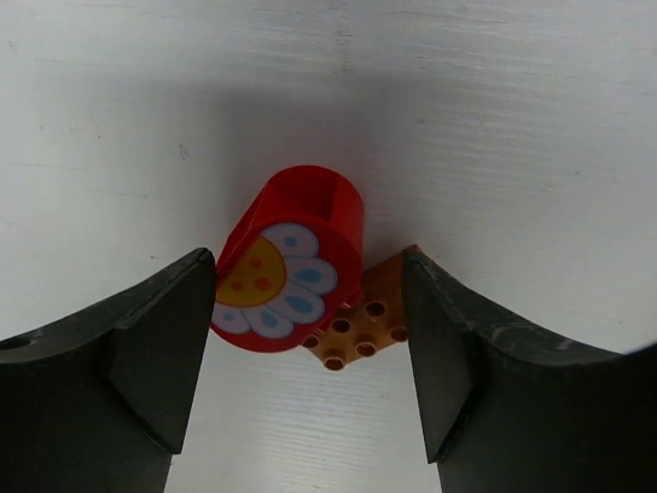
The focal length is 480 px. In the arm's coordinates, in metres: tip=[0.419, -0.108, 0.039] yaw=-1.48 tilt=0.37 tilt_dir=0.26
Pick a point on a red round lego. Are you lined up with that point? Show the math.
Red round lego: at (291, 257)
Where the gripper would land: (307, 260)
Offset right in the image ≈ -0.004 m
Offset up in the image ≈ 0.005 m
Image right, in the arm's axes = (cos(yaw), sin(yaw)) = (cos(-1.48), sin(-1.48)) = (0.091, -0.996)
Image up, in the arm's axes = (-sin(yaw), cos(yaw)) = (0.996, 0.091)
Move = offset right · image right + offset up · image up = -0.004 · (0.091, -0.996) + 0.005 · (0.996, 0.091) = (0.005, 0.004) m
Target = tip + move = (0.419, -0.108) + (0.005, 0.004) = (0.424, -0.104) m
Distance to move = √(0.005² + 0.004²) = 0.006 m
Lined up (within 0.02 m)? 0.006 < 0.02, so yes
